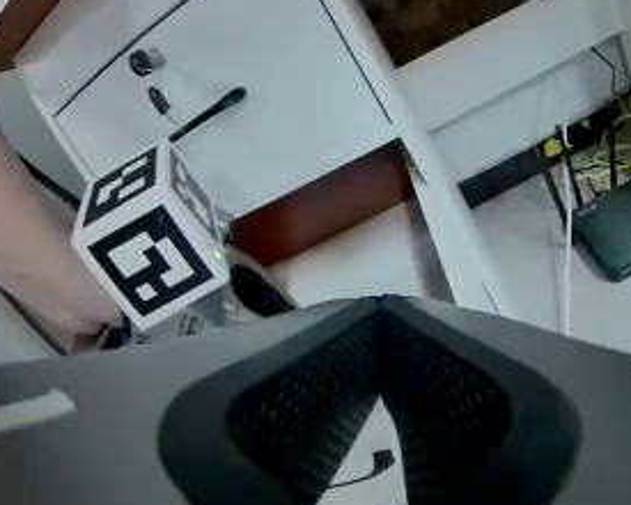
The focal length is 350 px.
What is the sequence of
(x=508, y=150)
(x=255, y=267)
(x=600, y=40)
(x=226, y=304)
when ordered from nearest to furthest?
(x=226, y=304), (x=255, y=267), (x=600, y=40), (x=508, y=150)

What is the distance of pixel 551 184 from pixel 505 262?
0.212 meters

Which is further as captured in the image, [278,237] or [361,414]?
[278,237]

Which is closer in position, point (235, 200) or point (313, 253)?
point (235, 200)

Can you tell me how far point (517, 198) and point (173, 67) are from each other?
2.544 ft

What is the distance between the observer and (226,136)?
299 millimetres

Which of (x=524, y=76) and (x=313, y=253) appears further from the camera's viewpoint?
(x=524, y=76)

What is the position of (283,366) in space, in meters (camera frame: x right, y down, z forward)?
(-0.008, 0.026, 0.085)

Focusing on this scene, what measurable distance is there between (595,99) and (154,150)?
2.985 ft

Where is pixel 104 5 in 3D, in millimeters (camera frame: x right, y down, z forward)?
(-197, -193, 237)

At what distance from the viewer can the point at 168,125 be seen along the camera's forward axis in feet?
0.986

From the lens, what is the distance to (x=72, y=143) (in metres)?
0.334

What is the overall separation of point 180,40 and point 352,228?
0.316 m

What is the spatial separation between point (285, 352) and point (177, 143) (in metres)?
0.279

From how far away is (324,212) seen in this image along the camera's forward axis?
0.470 metres

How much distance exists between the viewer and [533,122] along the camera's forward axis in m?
0.672

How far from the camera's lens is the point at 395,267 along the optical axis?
1.324ft

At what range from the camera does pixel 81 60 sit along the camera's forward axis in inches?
10.78

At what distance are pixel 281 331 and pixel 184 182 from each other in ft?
0.490

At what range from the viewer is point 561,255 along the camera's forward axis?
585mm

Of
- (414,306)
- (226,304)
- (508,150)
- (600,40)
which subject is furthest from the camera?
(508,150)

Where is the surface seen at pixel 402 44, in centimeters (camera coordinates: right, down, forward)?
(18.7, -46.1, 66.5)

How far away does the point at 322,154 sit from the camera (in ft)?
0.970
